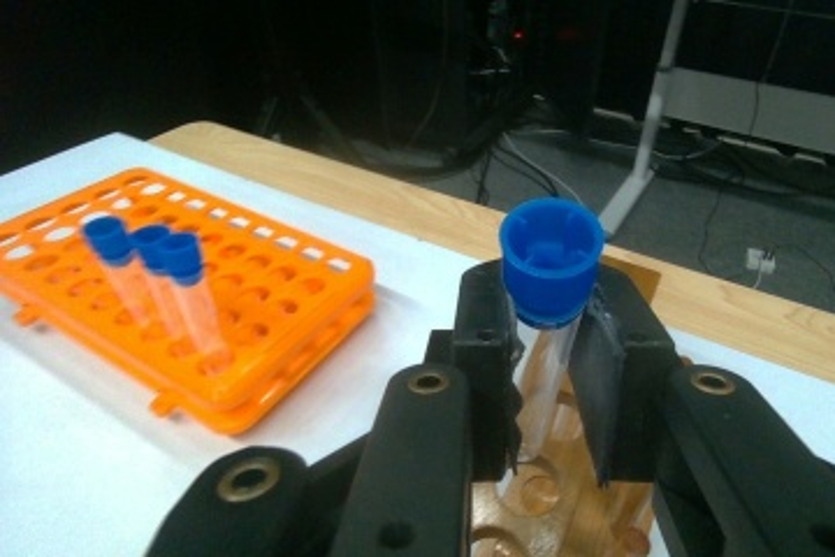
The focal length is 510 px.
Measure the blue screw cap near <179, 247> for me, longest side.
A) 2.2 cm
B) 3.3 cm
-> A
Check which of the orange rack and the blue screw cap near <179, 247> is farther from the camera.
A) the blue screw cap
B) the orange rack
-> B
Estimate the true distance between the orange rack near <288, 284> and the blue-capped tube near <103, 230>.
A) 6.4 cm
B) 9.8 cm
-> B
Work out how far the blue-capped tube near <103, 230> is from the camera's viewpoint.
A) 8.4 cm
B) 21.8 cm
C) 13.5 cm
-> B
